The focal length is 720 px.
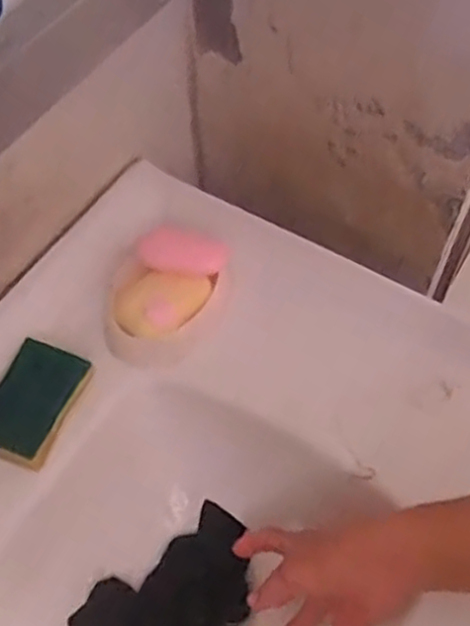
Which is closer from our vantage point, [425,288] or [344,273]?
[344,273]

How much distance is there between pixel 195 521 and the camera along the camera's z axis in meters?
0.66

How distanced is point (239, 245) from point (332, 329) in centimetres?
11.8

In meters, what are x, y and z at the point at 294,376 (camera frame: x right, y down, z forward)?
(0.056, 0.060, 0.674)

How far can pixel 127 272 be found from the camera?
611 millimetres

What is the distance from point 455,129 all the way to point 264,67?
183 mm

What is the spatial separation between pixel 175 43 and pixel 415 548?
1.936 feet

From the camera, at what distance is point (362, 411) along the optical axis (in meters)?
0.66

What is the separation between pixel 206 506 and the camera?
661 millimetres

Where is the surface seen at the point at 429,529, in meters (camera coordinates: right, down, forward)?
(0.126, 0.140, 0.461)

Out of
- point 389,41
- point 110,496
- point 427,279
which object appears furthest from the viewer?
point 427,279

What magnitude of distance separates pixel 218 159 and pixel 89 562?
0.42 metres

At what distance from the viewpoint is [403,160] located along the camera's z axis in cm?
64.8

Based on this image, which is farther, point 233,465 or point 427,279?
point 427,279

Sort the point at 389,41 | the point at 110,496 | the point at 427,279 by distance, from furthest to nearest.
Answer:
the point at 427,279 > the point at 110,496 > the point at 389,41

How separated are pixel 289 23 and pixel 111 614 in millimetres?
519

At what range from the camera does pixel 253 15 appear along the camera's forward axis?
2.015 ft

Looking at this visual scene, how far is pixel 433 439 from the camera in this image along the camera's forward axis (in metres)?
0.65

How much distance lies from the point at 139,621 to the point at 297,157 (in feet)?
1.48

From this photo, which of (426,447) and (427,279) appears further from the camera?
(427,279)

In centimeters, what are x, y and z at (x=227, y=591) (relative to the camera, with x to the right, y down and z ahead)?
(-0.7, 24.7, 63.8)

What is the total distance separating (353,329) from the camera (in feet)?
2.14

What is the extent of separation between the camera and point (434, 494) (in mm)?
664
